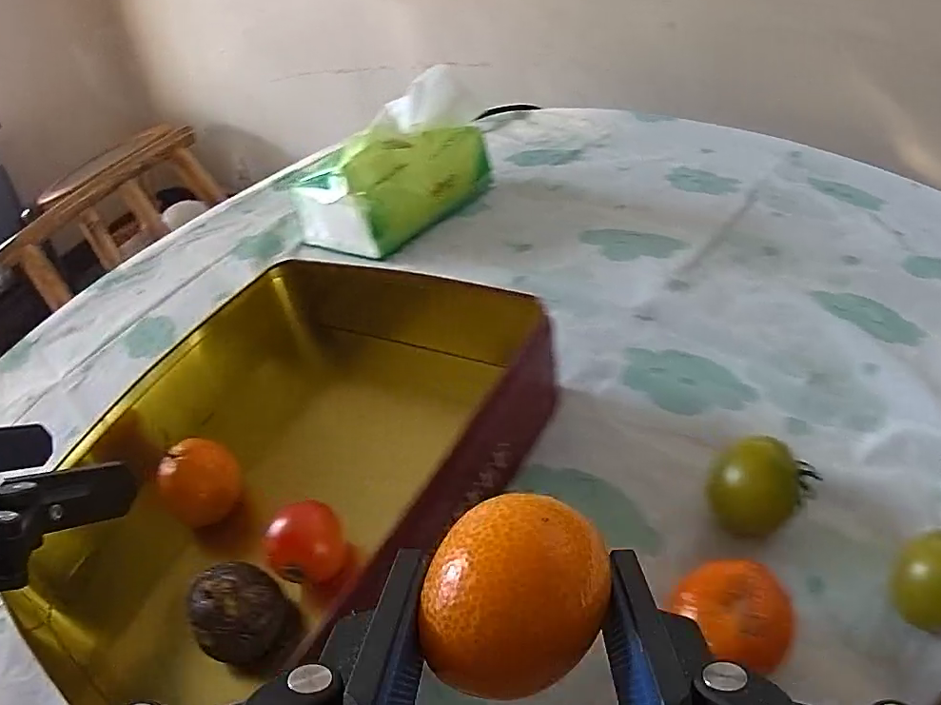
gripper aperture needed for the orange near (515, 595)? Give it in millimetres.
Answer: 33 mm.
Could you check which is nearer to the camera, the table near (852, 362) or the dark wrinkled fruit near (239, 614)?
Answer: The dark wrinkled fruit.
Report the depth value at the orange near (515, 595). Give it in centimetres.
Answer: 9.3 cm.
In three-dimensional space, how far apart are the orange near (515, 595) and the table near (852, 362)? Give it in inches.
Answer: 9.9 in.
